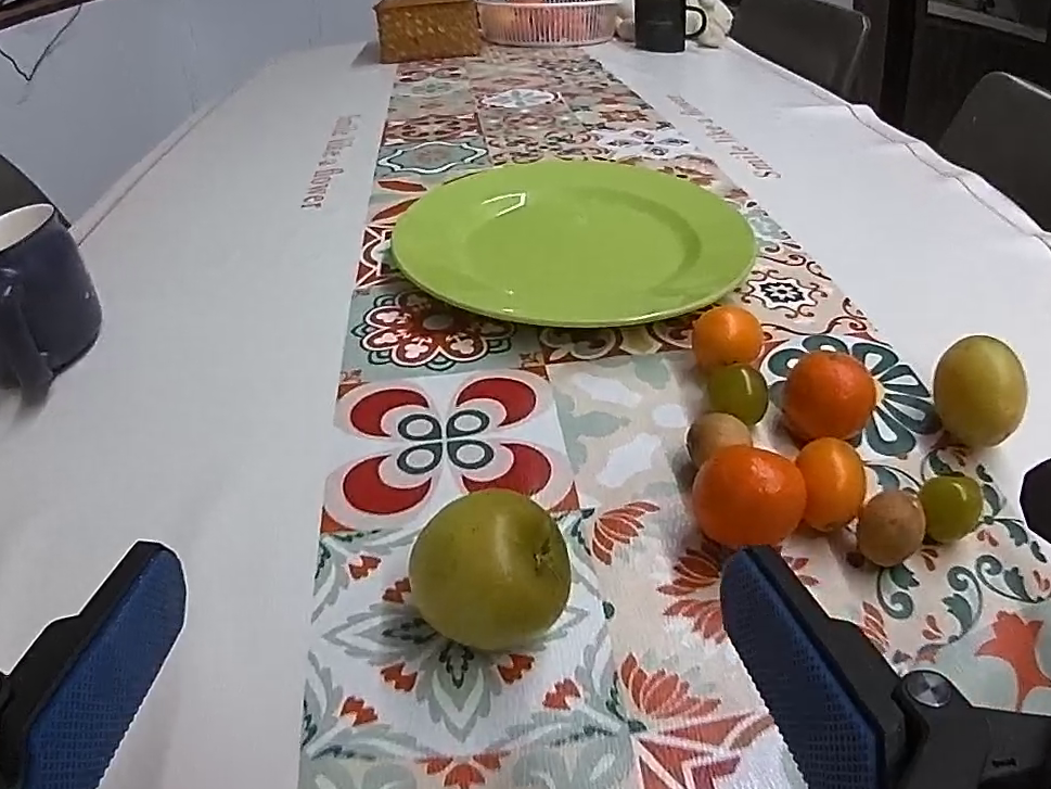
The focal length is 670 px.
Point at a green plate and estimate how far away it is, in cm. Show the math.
Position in the image: (535, 243)
Edges: (393, 234), (755, 253)
Apparent span = √((755 - 393)² + (253 - 234)²) = 362 px
Actual span ≈ 21.6 cm
Depth = focal length · actual span / apparent span = 670 · 21.6 / 362 = 40.0 cm
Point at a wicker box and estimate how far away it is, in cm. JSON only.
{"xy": [433, 22], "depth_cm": 94.7}
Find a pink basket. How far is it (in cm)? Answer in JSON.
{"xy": [511, 17], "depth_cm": 100.6}
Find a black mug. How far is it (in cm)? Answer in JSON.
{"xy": [662, 12], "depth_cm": 91.7}
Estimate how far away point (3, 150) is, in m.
1.029
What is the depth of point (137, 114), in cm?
156.4
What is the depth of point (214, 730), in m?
0.181
